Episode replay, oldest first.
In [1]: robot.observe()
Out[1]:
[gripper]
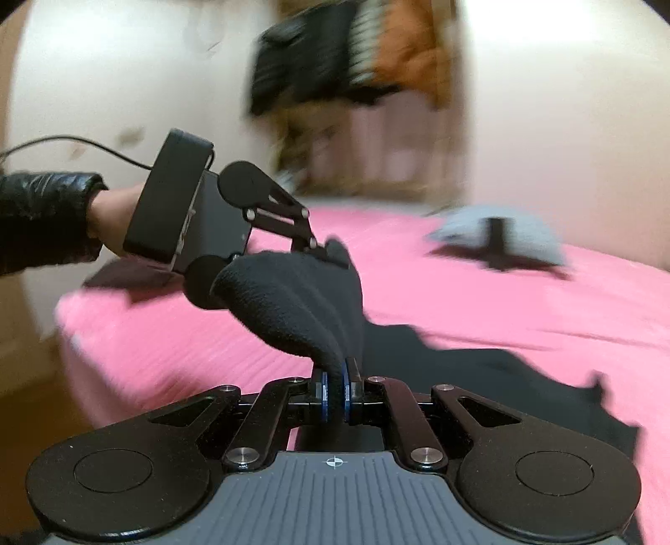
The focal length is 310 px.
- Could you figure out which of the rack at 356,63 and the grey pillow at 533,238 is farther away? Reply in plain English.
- That's the rack.
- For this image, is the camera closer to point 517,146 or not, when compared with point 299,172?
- Yes
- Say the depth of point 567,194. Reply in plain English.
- Point 567,194 sits about 110.4 cm away.
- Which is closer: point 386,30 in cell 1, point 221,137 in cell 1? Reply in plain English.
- Point 386,30 in cell 1 is nearer the lens.
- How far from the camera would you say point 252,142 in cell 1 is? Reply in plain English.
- About 204.1 cm.
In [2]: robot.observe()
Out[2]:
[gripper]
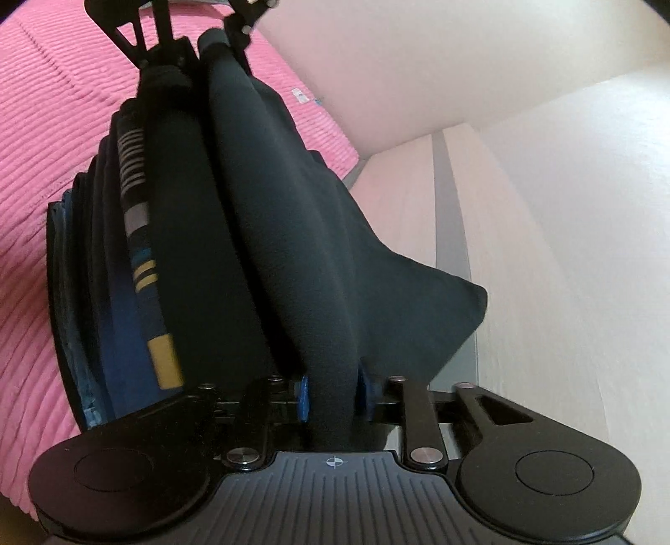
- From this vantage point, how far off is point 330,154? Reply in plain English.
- The depth is 101.7 cm.
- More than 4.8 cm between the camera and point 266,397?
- Yes
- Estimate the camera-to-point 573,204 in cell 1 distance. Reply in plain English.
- I'd say 110.4 cm.
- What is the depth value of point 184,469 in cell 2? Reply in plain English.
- Maybe 5.1 cm.
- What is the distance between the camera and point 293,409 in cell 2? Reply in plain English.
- 9.2 cm.
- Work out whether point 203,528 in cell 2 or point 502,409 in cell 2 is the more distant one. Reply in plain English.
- Point 502,409 in cell 2, by depth.
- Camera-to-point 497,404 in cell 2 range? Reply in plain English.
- It's about 7.9 cm away.
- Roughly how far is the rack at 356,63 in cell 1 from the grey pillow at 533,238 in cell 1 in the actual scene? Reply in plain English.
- The distance is about 113.3 cm.
